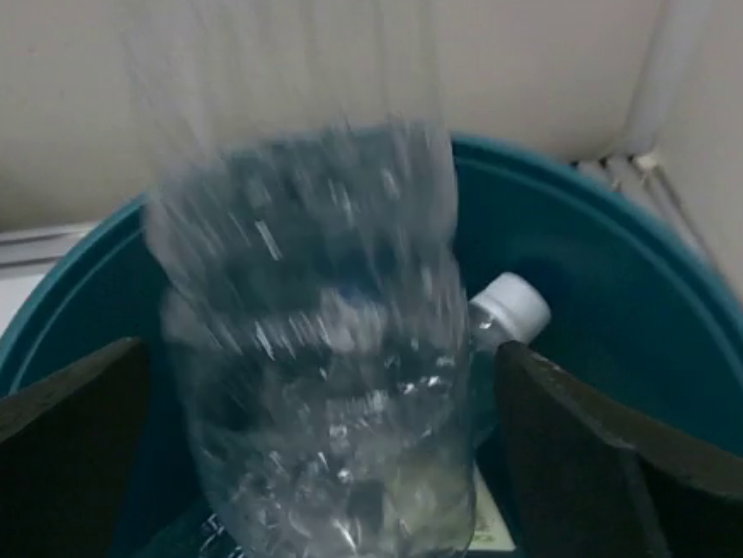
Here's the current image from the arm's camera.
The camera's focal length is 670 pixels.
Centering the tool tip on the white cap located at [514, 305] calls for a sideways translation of 3 inches to the right.
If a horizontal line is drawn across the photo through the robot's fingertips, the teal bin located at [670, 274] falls above it.
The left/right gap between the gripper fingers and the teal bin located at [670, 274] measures 5 inches to the right.
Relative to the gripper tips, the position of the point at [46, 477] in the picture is lower.
